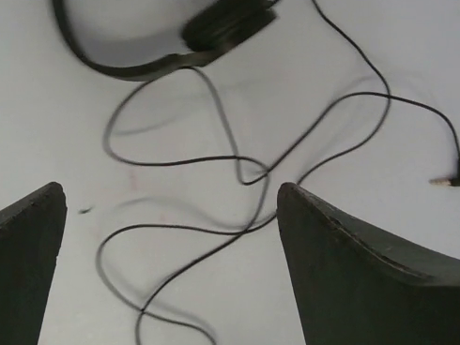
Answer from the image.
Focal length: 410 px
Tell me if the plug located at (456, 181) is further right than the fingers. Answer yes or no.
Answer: Yes
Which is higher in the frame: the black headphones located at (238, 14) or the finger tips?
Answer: The black headphones located at (238, 14)
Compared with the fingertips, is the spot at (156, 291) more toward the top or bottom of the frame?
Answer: Bottom
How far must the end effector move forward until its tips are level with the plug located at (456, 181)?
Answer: 0.109 meters
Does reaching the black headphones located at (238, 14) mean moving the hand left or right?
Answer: Right
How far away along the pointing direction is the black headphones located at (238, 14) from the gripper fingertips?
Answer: 0.164 meters
